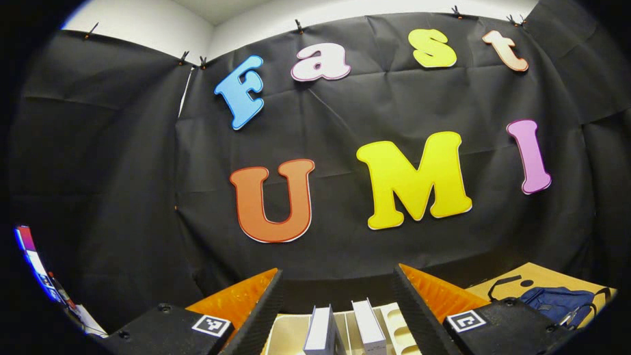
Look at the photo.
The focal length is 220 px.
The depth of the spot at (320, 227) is 63.1 cm.
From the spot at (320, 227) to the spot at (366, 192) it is 17.9 cm.
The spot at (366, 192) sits 61.2 cm from the camera.
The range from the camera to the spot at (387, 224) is 58.7 cm.
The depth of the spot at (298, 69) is 72.9 cm.
